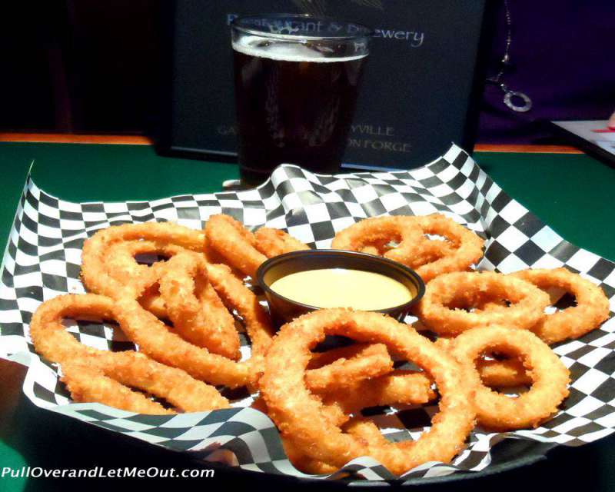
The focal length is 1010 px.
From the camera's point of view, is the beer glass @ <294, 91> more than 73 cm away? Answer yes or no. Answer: No
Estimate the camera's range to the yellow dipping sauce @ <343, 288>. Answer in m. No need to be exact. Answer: 0.48 m
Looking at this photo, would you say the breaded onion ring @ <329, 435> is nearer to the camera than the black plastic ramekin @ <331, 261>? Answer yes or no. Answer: Yes
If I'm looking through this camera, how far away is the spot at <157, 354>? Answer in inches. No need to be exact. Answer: 17 in
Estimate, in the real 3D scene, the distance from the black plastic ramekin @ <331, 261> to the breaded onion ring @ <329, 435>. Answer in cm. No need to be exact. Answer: 13 cm
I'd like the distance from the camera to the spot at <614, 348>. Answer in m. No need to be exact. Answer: 0.46 m
